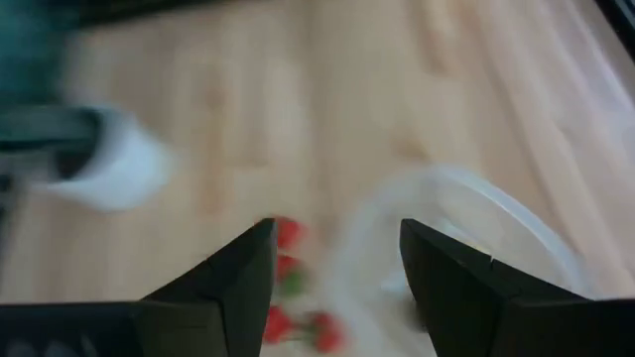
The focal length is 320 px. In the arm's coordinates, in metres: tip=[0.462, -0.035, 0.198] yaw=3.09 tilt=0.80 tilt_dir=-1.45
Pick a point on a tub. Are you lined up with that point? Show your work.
Tub: pixel (382, 283)
Where the gripper would land if lowered vertically: (367, 290)
Gap right in the image: about 0.013 m
Gap up in the image: about 0.006 m
Image right, in the arm's axes = (cos(yaw), sin(yaw)) = (cos(3.09), sin(3.09)) = (-0.999, 0.052)
Image up, in the arm's axes = (-sin(yaw), cos(yaw)) = (-0.052, -0.999)
Move = gap right * image right + gap up * image up = 0.013 * (-0.999, 0.052) + 0.006 * (-0.052, -0.999) = (-0.013, -0.005) m
Goal = tip + move = (0.462, -0.035) + (-0.013, -0.005) = (0.449, -0.040) m
Distance to move = sqrt((-0.013)^2 + (-0.005)^2) = 0.014 m
Lined up (within 0.02 m)? 0.014 < 0.02, so yes
